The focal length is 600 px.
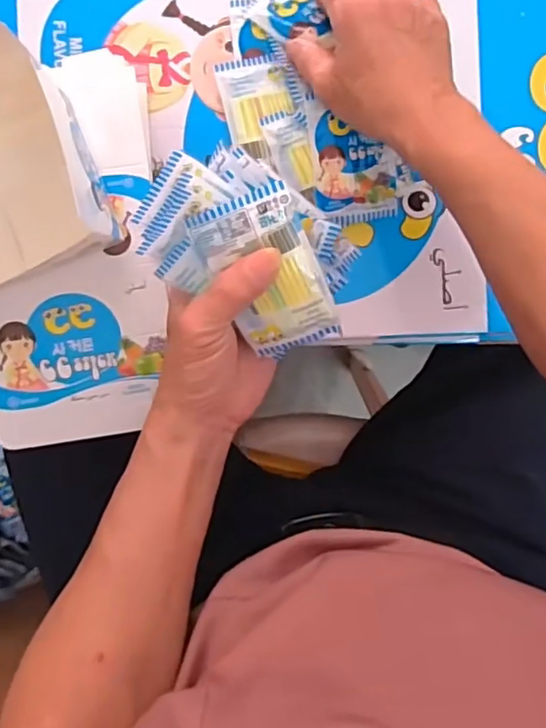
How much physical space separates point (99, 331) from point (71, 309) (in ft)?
0.083

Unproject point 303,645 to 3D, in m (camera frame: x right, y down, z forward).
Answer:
(0.016, 0.144, 0.350)

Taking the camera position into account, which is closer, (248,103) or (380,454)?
(248,103)

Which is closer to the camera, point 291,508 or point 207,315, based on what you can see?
point 207,315

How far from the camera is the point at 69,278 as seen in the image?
419 mm

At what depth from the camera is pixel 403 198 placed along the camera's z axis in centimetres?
47.0

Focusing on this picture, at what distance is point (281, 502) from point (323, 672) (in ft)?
0.854

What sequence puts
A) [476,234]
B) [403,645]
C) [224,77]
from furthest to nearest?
[224,77] → [476,234] → [403,645]

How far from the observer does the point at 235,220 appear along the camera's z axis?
13.32 inches

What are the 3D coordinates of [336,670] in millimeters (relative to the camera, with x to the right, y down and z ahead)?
(30, 145, 324)

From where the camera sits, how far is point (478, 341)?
19.85 inches

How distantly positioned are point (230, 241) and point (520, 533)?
0.355m

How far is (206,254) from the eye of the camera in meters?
0.353

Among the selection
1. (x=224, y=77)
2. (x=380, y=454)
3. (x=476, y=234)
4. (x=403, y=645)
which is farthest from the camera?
(x=380, y=454)

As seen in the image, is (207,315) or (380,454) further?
(380,454)

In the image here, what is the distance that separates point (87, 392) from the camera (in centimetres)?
44.8

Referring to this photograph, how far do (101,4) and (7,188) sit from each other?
171mm

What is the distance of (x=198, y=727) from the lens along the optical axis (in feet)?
0.997

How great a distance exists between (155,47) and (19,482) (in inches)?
14.62

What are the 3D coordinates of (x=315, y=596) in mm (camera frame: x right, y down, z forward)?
(24, 131, 383)

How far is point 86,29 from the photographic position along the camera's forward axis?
43.3cm

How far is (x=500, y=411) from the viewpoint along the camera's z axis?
1.805 ft

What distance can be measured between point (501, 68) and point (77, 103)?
13.07 inches
